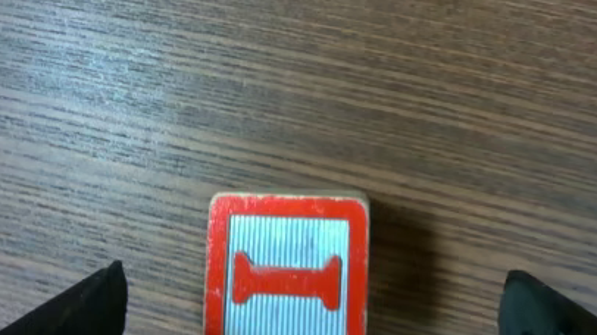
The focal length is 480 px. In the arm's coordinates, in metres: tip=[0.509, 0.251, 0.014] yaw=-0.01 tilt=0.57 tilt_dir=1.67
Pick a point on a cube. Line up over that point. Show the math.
Cube: pixel (286, 238)
Where the gripper would land: (312, 294)
Offset right in the image ≈ -0.004 m
Offset up in the image ≈ 0.012 m
Image right, in the arm's axes = (cos(yaw), sin(yaw)) = (cos(-0.01), sin(-0.01)) = (1.000, -0.010)
Image up, in the arm's axes = (-sin(yaw), cos(yaw)) = (0.010, 1.000)
Move = offset right · image right + offset up · image up = -0.004 · (1.000, -0.010) + 0.012 · (0.010, 1.000) = (-0.004, 0.012) m
Target = tip + move = (0.509, 0.251) + (-0.004, 0.012) = (0.505, 0.263) m
Distance to move = √((-0.004)² + 0.012²) = 0.013 m
Lined up already (within 0.02 m)? 0.013 < 0.02, so yes
